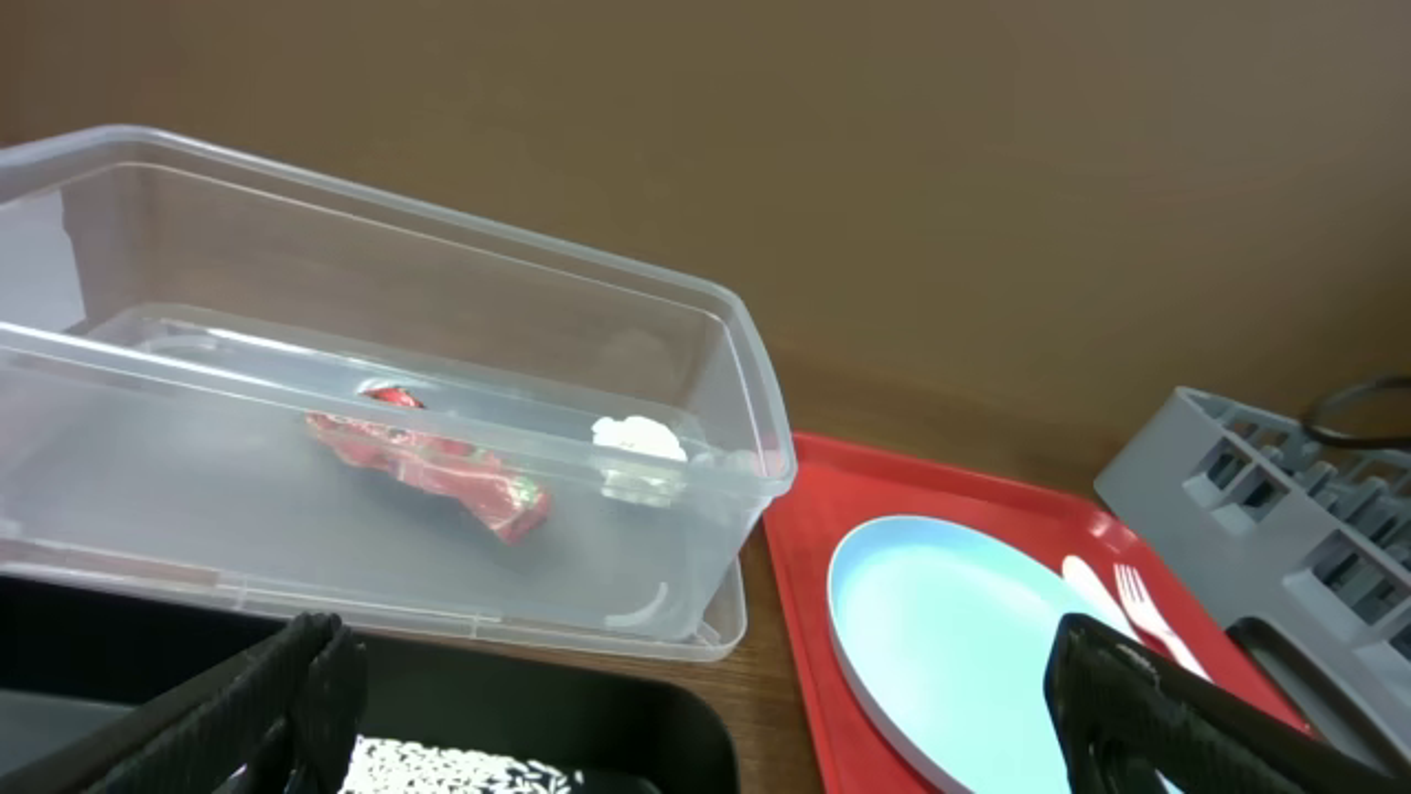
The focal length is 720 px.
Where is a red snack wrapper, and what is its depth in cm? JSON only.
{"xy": [453, 470], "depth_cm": 23.6}
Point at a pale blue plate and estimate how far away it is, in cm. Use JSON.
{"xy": [949, 607], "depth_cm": 38.9}
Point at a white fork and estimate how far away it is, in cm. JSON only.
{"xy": [1138, 605], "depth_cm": 44.2}
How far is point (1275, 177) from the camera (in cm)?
60.4
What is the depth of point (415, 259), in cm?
37.3
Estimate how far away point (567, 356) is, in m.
0.41
